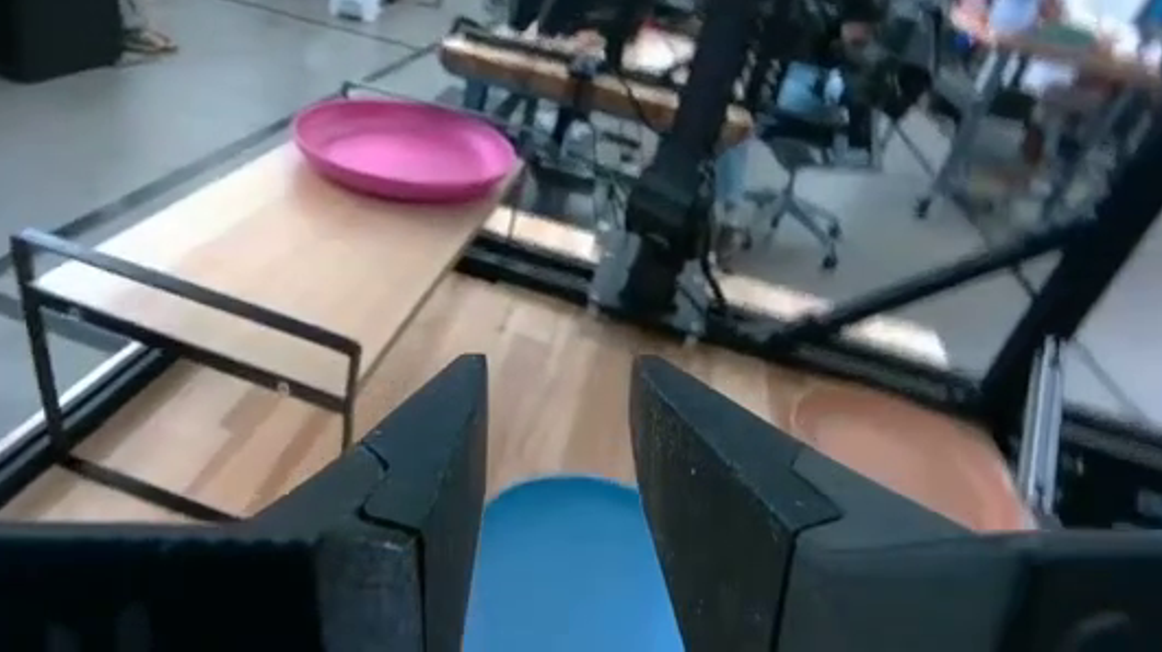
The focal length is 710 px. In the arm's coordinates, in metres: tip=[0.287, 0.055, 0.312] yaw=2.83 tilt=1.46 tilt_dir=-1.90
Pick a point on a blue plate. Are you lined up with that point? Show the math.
Blue plate: at (570, 596)
Spot straight below the gripper: below the image
Gap right in the image ≈ 0.083 m
Gap up in the image ≈ 0.216 m
Image right, in the arm's axes = (cos(yaw), sin(yaw)) = (cos(2.83), sin(2.83)) = (-0.952, 0.307)
Image up, in the arm's axes = (-sin(yaw), cos(yaw)) = (-0.307, -0.952)
Move = gap right · image right + gap up · image up = 0.083 · (-0.952, 0.307) + 0.216 · (-0.307, -0.952) = (-0.145, -0.180) m
Target = tip + move = (0.287, 0.055) + (-0.145, -0.180) = (0.142, -0.125) m
Distance to move = √((-0.145)² + (-0.180)²) = 0.231 m
Lined up (within 0.02 m)? 0.231 ≥ 0.02, so no
